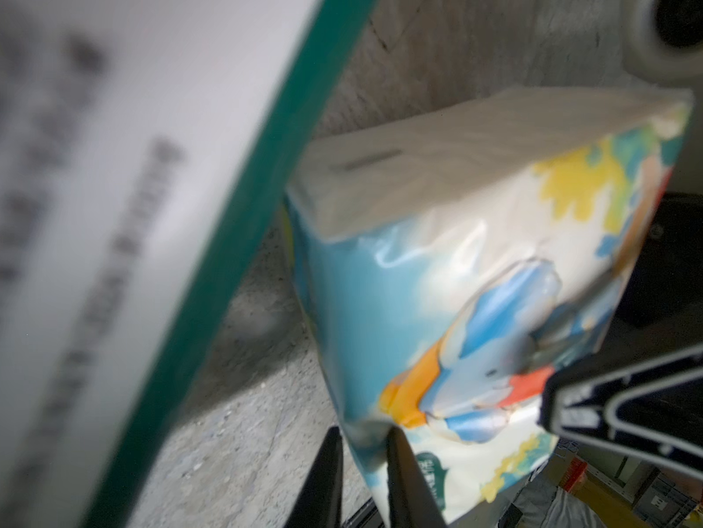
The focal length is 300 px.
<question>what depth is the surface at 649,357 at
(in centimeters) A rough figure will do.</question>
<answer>Estimated at 7 cm.</answer>
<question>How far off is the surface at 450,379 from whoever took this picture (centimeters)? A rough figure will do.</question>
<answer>8 cm, roughly.</answer>
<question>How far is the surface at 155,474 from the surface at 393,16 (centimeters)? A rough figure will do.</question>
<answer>roughly 15 cm</answer>
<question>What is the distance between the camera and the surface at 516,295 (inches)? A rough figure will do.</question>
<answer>3 in from the camera.</answer>
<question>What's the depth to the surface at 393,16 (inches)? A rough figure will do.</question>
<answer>Maybe 4 in.</answer>
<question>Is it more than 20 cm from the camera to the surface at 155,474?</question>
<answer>nope</answer>
